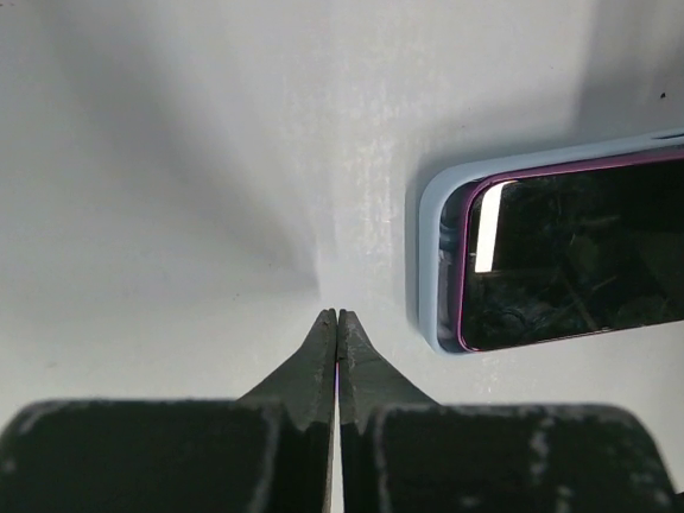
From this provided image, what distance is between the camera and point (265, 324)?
162 millimetres

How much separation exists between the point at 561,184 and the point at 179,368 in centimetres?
14.5

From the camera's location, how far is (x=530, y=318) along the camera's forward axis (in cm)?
17.4

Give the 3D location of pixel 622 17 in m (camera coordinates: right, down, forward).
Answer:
(0.091, -0.077, 0.148)

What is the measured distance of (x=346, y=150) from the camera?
0.143m

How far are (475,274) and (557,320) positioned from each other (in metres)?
0.048

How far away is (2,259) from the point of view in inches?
5.15

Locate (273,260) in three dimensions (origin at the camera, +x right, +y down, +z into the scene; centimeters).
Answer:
(-2.3, 0.2, 15.3)

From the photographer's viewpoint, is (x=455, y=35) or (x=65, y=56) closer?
(x=65, y=56)

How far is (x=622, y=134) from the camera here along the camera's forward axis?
0.168m

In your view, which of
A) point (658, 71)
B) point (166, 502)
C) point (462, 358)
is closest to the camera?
point (166, 502)

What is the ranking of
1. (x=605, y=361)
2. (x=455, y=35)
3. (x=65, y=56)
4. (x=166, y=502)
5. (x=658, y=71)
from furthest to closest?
(x=605, y=361) > (x=658, y=71) > (x=455, y=35) > (x=65, y=56) > (x=166, y=502)

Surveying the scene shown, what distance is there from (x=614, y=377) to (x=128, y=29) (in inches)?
10.04

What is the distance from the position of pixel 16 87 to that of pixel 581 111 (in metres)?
0.171

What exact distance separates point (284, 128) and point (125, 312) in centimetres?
7.8

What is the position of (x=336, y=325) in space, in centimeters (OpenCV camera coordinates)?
(-0.2, 2.0, 12.8)

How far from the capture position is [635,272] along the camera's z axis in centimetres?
17.5

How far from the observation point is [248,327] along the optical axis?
0.529 feet

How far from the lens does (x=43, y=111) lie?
0.388 ft

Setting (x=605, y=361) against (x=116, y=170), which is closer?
(x=116, y=170)

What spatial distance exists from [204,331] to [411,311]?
7.7 centimetres

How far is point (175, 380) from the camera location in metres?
0.164

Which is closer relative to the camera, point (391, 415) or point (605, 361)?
point (391, 415)
